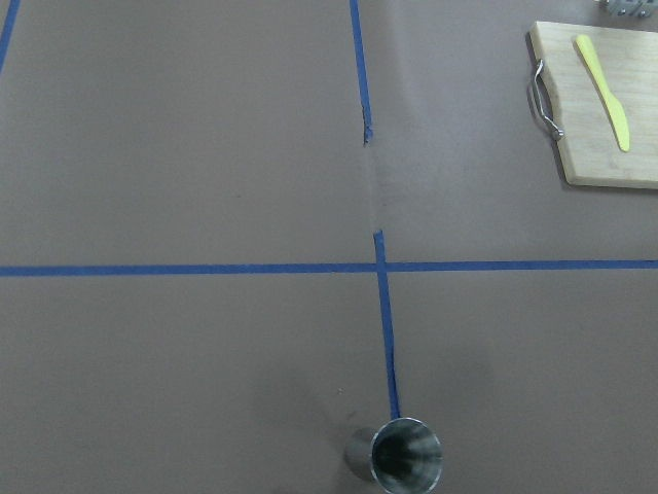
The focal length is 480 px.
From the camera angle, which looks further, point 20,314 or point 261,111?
point 261,111

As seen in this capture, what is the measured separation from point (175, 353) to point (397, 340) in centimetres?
19.4

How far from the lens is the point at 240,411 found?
1.283 ft

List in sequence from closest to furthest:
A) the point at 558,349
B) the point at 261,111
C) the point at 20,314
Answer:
the point at 20,314
the point at 558,349
the point at 261,111

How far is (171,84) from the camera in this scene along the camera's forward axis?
0.510 m

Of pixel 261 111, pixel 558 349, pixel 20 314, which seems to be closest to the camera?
pixel 20 314

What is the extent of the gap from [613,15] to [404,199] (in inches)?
17.39

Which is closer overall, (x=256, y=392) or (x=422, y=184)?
(x=256, y=392)

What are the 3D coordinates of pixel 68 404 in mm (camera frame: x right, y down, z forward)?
(-205, 122, 374)

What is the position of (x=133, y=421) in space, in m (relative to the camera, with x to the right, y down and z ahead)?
(-0.155, 0.135, 0.377)

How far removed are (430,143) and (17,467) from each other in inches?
18.76

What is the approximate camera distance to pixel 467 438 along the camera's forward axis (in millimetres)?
408

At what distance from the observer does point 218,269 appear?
0.437 meters

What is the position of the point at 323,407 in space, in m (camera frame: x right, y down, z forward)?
(-0.005, 0.132, 0.402)

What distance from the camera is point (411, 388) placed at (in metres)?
0.418

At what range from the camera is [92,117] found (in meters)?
0.480

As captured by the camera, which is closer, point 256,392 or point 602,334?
point 256,392

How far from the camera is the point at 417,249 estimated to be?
0.474 m

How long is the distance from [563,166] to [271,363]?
1.275 ft

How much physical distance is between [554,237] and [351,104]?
10.32 inches

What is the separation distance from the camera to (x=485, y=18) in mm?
626

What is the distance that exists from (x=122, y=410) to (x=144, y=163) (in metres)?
0.231

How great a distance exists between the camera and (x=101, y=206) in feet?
1.457
